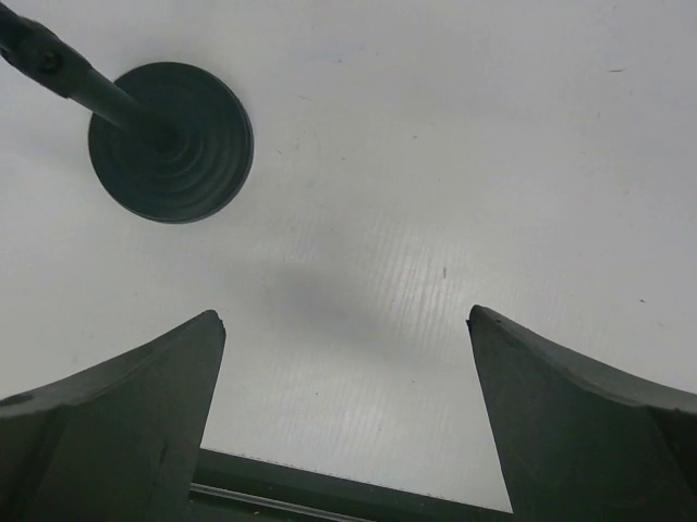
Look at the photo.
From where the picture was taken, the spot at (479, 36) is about 309 millimetres away.
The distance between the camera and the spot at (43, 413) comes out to 64 millimetres.
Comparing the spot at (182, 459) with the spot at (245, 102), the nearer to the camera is the spot at (182, 459).
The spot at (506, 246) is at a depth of 313 millimetres.
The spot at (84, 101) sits 188 millimetres from the camera.
